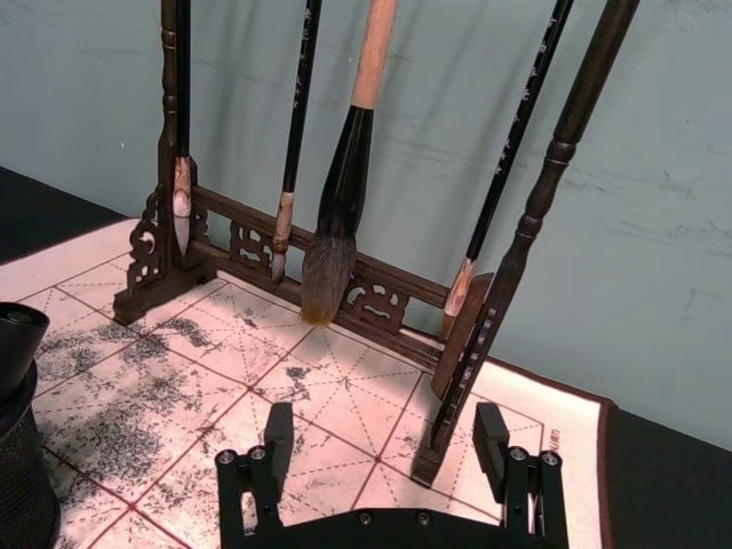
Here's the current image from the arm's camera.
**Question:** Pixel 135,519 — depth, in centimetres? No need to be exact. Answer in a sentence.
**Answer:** Pixel 135,519 has a depth from the camera of 22 centimetres.

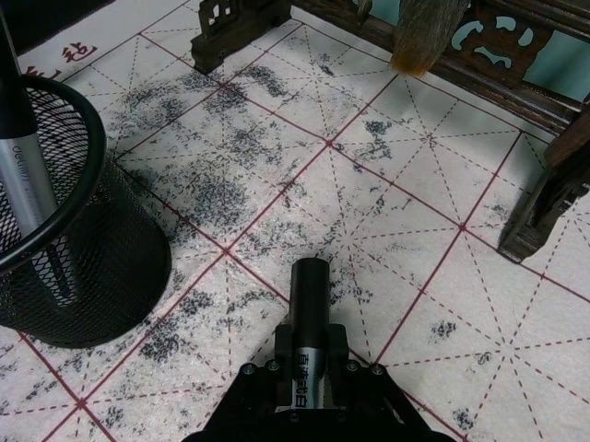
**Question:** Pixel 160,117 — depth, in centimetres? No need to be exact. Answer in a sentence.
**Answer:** Pixel 160,117 has a depth from the camera of 25 centimetres.

